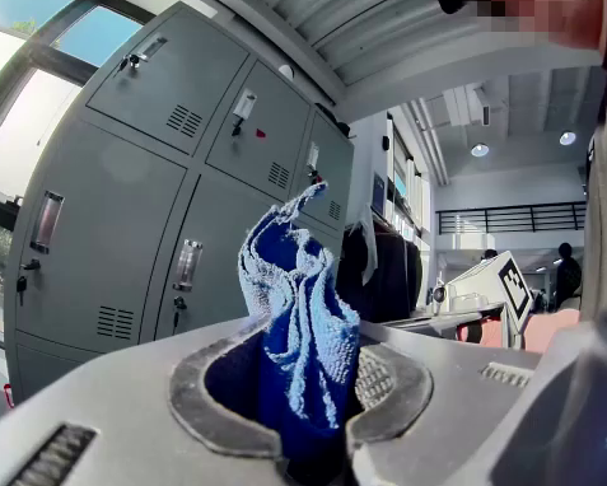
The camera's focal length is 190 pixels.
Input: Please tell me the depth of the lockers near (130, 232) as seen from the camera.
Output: approximately 0.286m
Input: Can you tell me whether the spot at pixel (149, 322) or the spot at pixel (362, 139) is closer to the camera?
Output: the spot at pixel (149, 322)
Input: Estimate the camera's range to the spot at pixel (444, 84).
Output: approximately 0.939m
